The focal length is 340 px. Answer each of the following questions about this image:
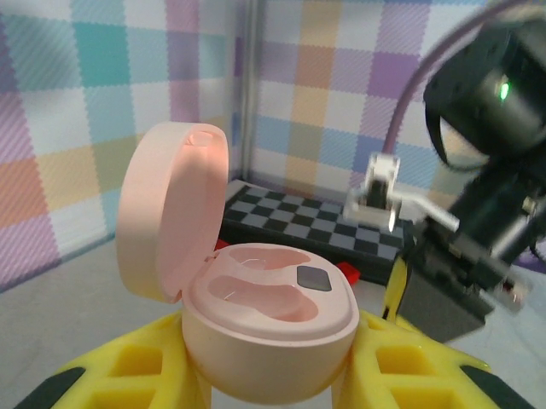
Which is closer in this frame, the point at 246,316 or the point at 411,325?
the point at 246,316

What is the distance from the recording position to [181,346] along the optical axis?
0.222 feet

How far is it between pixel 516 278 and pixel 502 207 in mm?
47

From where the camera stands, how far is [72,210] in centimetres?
53.6

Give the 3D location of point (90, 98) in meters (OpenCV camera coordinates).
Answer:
(-0.276, -0.167, 0.516)

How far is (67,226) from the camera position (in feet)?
1.761

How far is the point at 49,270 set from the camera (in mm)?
505

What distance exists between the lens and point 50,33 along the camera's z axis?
0.446m

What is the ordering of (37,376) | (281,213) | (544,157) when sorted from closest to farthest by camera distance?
1. (544,157)
2. (37,376)
3. (281,213)

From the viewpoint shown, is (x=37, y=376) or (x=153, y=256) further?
(x=37, y=376)

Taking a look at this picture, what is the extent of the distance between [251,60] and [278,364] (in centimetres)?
84.7

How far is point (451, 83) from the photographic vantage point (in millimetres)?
210

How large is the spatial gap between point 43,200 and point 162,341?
52.9cm

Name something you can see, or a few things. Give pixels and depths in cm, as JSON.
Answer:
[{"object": "pink charging case", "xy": [273, 328], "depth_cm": 5.8}]

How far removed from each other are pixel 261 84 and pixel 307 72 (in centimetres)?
12.9

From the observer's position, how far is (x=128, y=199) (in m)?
0.064

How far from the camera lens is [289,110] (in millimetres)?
835

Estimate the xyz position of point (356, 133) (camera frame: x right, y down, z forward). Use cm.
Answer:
(20.3, -16.7, 77.2)
